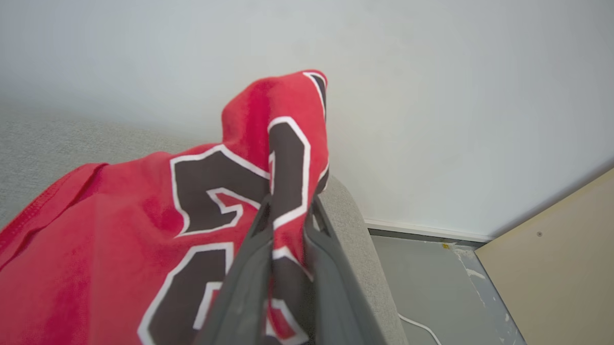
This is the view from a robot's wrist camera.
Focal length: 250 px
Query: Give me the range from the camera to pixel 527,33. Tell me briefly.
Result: The camera is 15.3 inches from pixel 527,33.
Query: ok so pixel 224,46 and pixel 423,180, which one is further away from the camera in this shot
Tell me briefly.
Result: It's pixel 423,180.
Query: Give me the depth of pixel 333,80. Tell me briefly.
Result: Approximately 15.3 inches.
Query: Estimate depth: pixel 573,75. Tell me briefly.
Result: 17.9 inches.
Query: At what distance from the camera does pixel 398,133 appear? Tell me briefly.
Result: Roughly 18.5 inches.
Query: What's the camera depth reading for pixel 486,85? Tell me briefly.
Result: Roughly 17.0 inches from the viewpoint.
